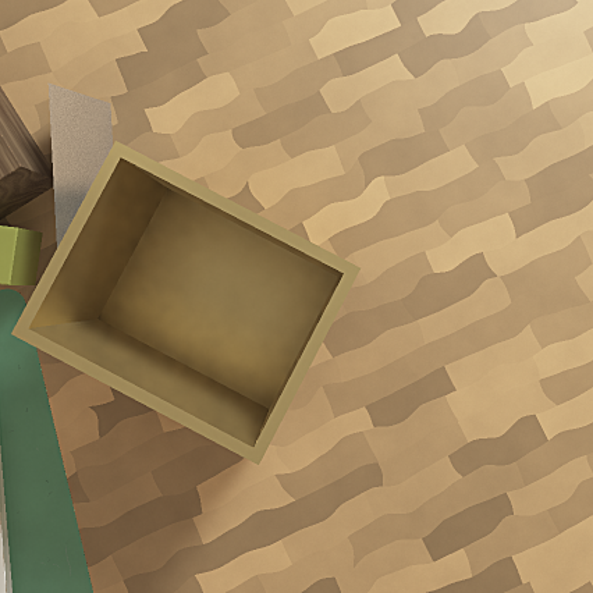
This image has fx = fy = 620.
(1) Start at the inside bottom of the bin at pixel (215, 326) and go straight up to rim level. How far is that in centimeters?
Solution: 12 cm
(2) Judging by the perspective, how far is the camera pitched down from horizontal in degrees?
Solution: 88°
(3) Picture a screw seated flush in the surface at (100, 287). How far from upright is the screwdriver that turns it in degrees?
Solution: 90°
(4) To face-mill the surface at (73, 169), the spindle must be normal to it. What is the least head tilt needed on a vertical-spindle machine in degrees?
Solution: 65°
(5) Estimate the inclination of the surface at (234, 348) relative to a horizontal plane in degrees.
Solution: 0°
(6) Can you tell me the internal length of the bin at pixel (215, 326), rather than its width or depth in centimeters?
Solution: 15 cm
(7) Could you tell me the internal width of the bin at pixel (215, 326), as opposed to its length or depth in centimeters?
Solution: 12 cm
